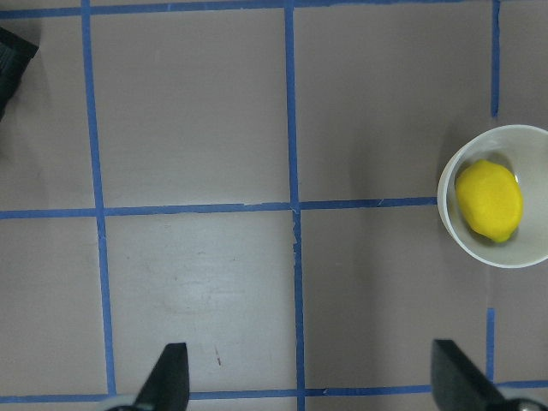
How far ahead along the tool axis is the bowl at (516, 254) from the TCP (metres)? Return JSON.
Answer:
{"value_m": 0.279}
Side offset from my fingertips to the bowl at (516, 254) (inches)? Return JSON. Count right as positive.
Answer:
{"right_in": 9.9}
